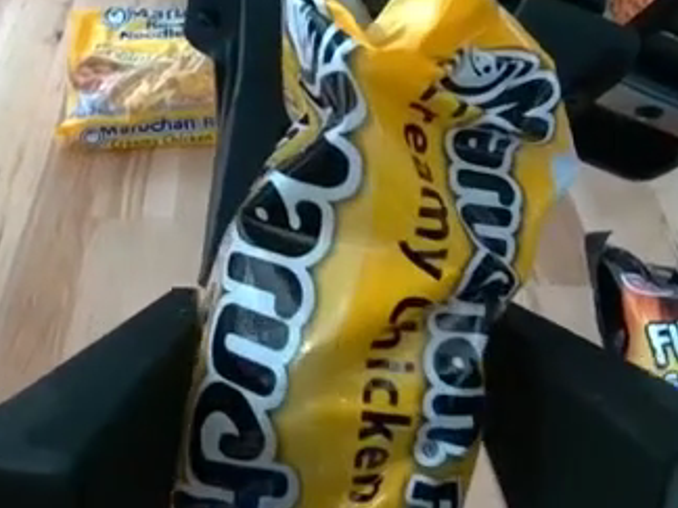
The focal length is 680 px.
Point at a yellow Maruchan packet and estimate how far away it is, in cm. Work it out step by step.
Position in the image: (371, 268)
Edge pixels: (240, 211), (520, 281)
Span in pixels = √((520 - 240)² + (281 - 211)²) = 289 px
Physical span ≈ 3.6 cm
Depth = focal length · physical span / span in pixels = 680 · 3.6 / 289 = 8.5 cm
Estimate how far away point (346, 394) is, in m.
0.080
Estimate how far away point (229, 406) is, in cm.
8.0
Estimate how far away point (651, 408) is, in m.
0.068
